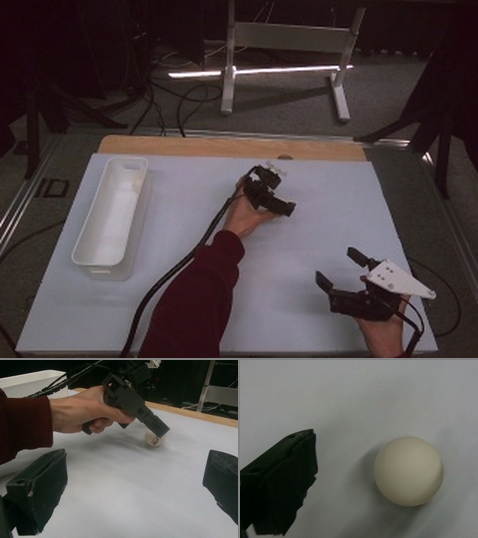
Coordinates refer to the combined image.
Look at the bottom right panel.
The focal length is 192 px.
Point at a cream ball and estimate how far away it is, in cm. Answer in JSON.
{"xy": [408, 471], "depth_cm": 9.7}
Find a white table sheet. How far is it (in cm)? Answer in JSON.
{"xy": [462, 380], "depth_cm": 17.5}
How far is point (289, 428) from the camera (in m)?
0.14
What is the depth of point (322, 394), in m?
0.15
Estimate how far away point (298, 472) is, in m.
0.08
